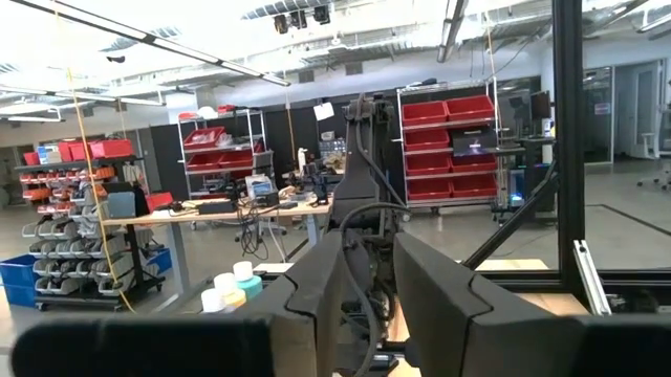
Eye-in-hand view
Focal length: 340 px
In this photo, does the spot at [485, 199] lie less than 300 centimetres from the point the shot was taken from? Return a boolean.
false
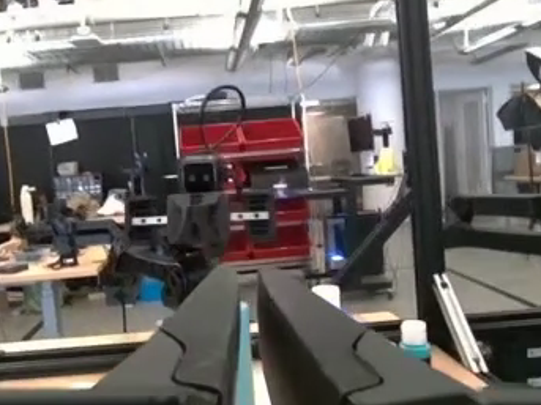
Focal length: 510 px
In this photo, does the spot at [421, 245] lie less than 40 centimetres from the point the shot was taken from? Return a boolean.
false
